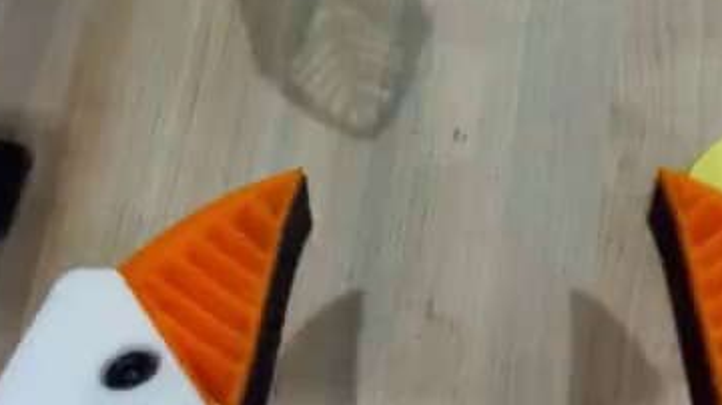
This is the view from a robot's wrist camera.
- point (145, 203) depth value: 36.2 centimeters
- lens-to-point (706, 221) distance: 17.5 centimeters
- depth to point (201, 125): 36.8 centimeters
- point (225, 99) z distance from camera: 36.9 centimeters
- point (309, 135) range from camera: 36.2 centimeters
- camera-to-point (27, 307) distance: 35.8 centimeters
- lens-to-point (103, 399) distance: 14.9 centimeters
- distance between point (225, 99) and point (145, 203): 6.2 centimeters
